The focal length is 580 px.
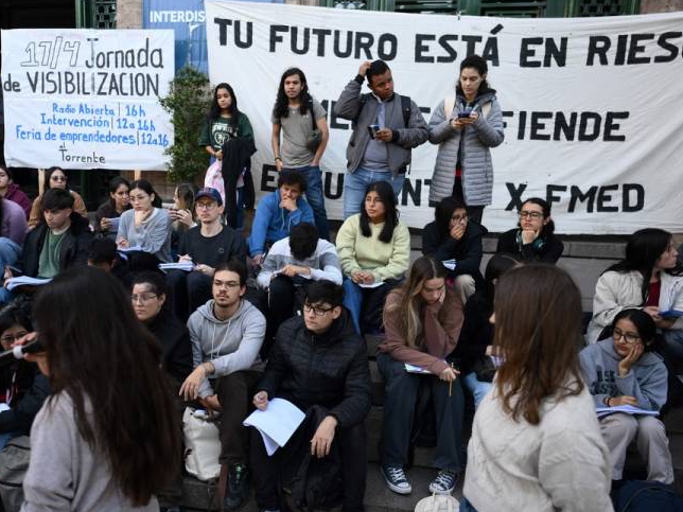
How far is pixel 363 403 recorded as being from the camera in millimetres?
3269

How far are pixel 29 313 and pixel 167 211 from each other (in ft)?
5.29

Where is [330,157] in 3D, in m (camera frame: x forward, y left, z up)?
(6.23, 0.13, 1.07)

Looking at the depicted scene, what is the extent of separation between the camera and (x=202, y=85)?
6429mm

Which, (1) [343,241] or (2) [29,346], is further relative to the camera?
(1) [343,241]

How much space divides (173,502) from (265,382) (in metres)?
0.88

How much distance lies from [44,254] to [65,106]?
296cm

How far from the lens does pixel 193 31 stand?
6.78m

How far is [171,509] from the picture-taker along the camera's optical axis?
3300mm

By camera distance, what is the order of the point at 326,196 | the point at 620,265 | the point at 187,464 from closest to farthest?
the point at 187,464
the point at 620,265
the point at 326,196

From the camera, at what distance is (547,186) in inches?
244

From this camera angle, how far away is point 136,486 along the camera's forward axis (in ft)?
5.05

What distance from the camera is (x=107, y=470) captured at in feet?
4.93

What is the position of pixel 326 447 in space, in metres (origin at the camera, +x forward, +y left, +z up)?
(3.11, 0.09, -1.02)

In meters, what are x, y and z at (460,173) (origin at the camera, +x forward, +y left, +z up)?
(4.96, -1.00, 0.71)

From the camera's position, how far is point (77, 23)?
7178mm

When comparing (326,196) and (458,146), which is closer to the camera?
(458,146)

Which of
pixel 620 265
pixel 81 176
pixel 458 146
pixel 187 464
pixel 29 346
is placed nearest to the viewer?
pixel 29 346

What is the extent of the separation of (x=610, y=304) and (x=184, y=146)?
4.57m

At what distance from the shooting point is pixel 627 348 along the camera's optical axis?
136 inches

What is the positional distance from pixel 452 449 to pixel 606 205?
3.78 m

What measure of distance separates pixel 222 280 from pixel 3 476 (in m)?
1.62

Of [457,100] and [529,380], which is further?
[457,100]
